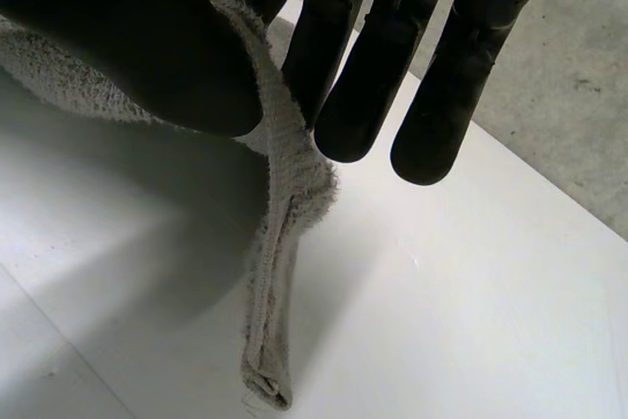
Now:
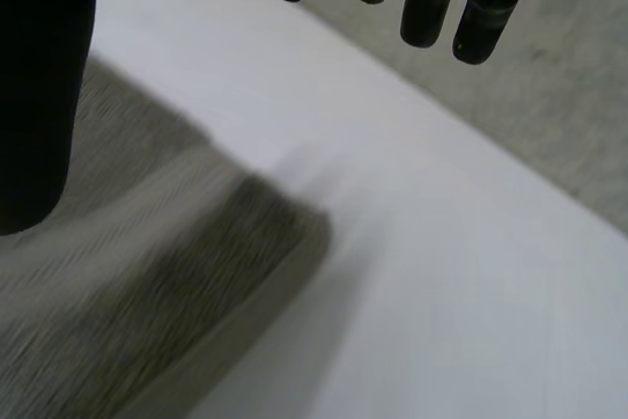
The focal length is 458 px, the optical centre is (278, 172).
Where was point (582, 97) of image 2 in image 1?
[622, 127]
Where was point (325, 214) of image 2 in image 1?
hidden
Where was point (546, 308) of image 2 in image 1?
[605, 319]
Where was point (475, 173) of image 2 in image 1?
[521, 190]
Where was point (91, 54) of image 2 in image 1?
hidden
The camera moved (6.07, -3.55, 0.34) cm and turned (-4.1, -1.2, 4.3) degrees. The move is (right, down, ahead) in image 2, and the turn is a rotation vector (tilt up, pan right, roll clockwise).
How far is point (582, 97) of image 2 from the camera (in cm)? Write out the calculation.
Same point in image 1: (622, 127)
Lens distortion: small
Corrected for the turn = (622, 127) rotated by (4.1, 1.2, -4.3) degrees = (636, 66)
Shift in x = 636 - 582 = 54 px
Pixels from centre = 636 - 278 = 358 px
Depth = (focal length · move right - pixels from centre · move ahead) / shift = (458 · 6.07 - 358 · 0.34) / 54 = (2780.06 - 121.72) / 54 = 2658.34 / 54 = 49.2 cm
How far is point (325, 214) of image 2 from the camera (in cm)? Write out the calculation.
Same point in image 1: hidden, so can't triangulate
Depth by eye ≈ 31.0 cm
